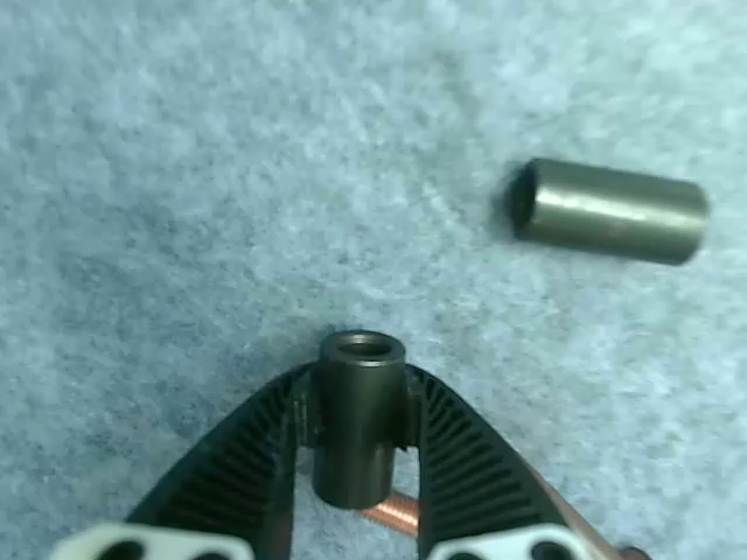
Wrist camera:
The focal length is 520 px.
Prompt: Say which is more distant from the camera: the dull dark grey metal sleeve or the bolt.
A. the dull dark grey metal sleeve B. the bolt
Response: B

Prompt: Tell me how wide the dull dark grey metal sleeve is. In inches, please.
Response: 0.6 inches

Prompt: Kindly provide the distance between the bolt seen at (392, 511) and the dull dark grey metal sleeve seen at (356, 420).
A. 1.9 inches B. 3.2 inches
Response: A

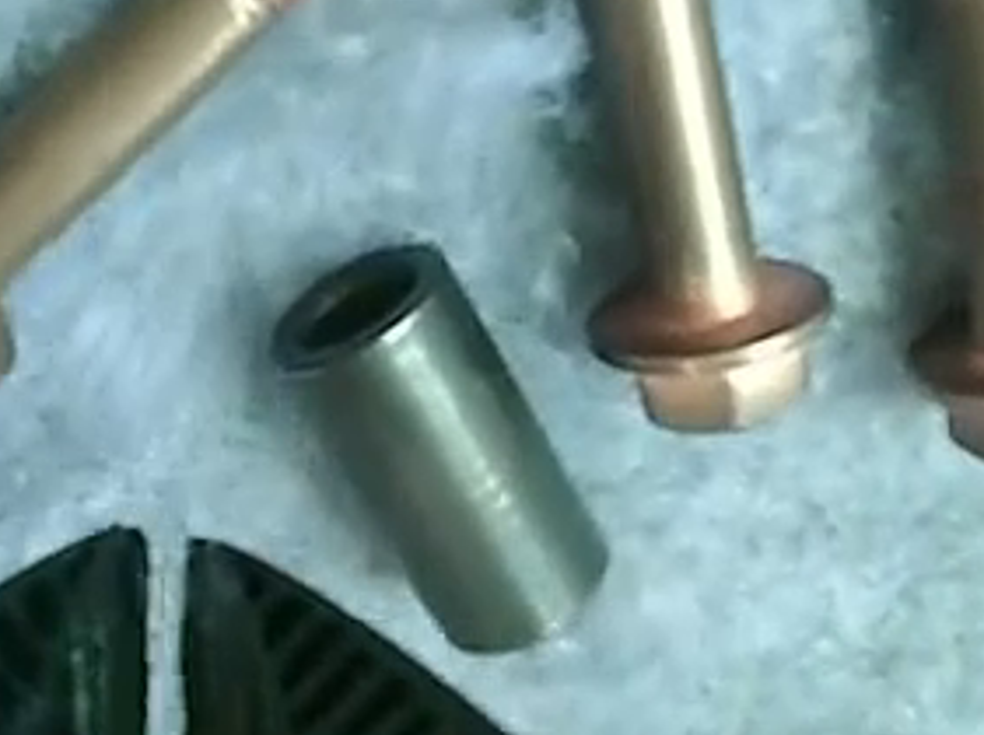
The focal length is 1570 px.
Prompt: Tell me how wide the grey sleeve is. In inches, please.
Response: 0.7 inches

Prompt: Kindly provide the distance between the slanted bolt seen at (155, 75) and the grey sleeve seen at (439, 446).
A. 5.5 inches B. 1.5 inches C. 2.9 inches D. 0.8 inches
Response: B

